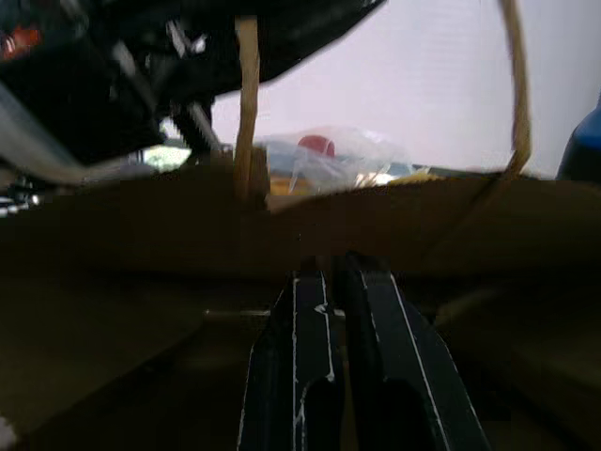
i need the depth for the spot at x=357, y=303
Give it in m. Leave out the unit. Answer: 0.073
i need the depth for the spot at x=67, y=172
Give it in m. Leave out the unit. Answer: 0.116
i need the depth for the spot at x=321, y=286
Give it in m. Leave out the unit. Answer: 0.078
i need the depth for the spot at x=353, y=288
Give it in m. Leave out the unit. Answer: 0.077
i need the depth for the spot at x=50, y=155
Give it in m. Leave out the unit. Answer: 0.113
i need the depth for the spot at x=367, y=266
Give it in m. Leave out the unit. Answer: 0.082
